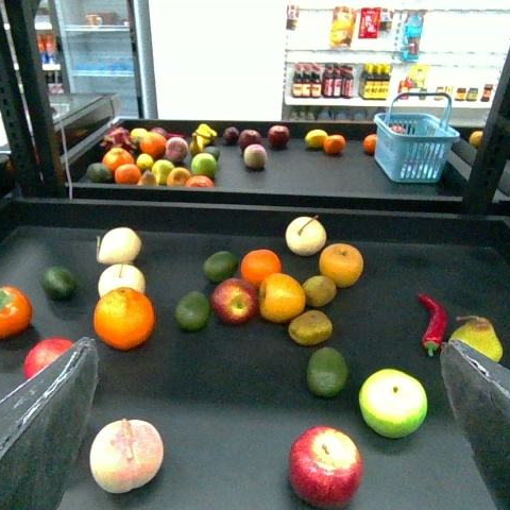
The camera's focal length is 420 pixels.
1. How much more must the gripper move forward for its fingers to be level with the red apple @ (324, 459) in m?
It's 0.213 m.
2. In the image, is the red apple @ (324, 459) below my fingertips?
Yes.
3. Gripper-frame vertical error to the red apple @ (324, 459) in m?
Looks like 0.348 m down.
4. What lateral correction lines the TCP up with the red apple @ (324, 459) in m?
It's 0.092 m right.
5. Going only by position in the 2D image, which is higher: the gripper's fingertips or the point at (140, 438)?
The gripper's fingertips are higher in the 2D image.
